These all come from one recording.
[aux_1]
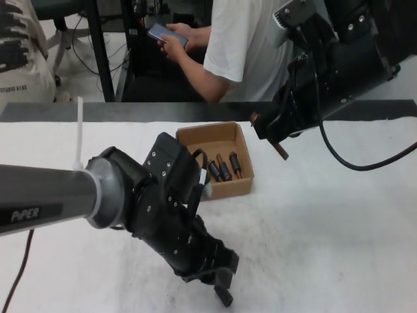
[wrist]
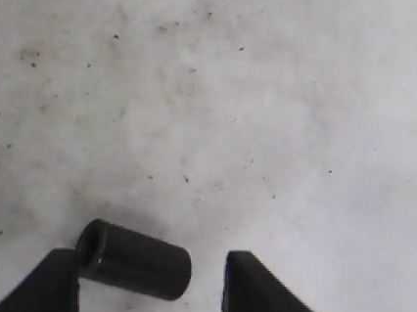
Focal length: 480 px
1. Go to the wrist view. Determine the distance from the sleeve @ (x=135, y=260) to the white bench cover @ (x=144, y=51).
Roughly 68 mm
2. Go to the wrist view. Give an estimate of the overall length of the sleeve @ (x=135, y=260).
Roughly 37 mm
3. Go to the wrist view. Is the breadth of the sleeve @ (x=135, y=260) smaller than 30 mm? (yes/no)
Yes
